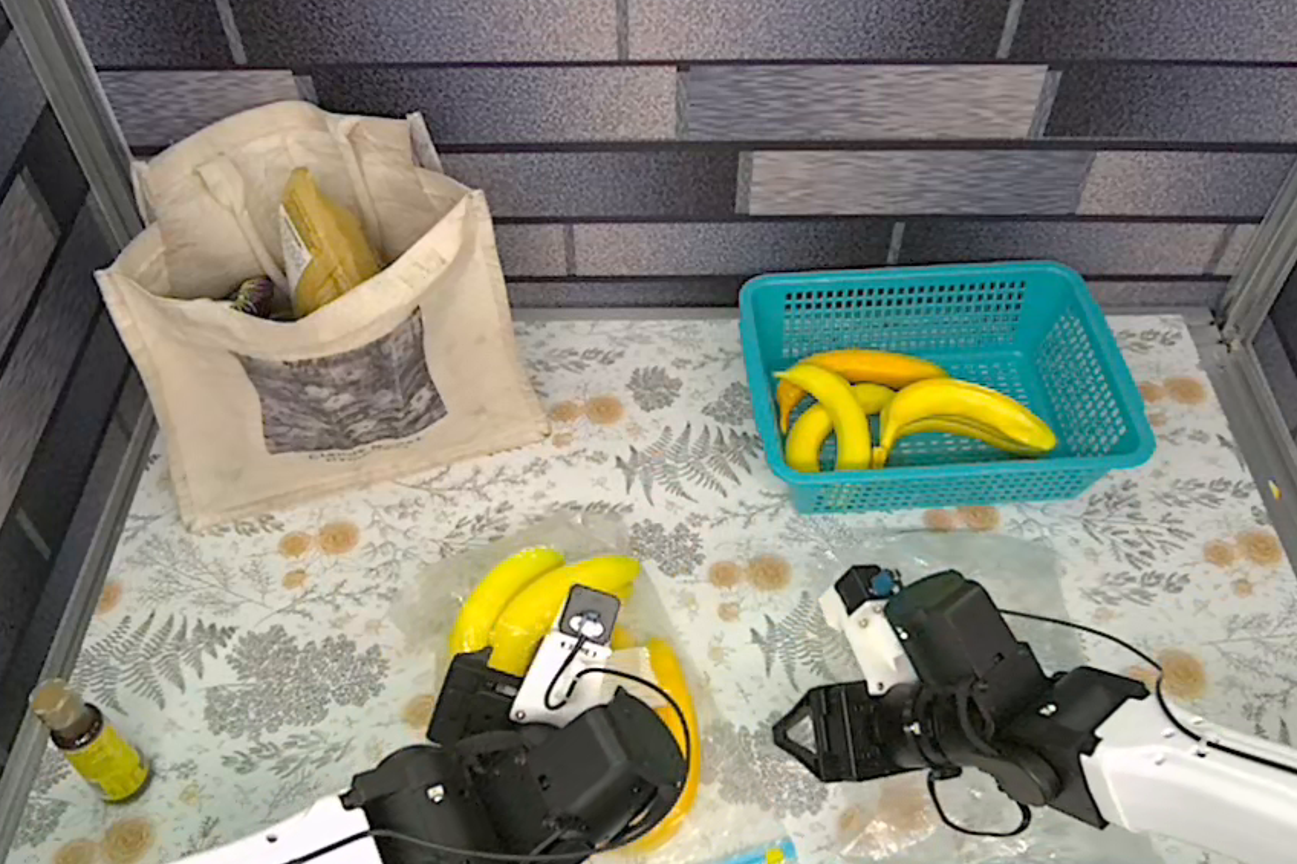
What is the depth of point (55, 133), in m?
1.039
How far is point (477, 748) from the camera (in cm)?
69.2
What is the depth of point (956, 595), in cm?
69.0
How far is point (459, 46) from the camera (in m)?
1.026
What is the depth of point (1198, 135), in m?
1.101
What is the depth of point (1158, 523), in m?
1.069
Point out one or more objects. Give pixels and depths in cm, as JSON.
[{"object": "yellow item in tote", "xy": [341, 251], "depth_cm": 95.7}, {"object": "beige canvas tote bag", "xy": [425, 366], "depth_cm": 98.6}]
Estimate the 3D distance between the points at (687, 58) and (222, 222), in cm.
45.5
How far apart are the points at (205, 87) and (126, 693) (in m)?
0.559
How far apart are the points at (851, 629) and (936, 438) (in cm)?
35.8
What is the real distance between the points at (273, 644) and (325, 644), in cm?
4.6
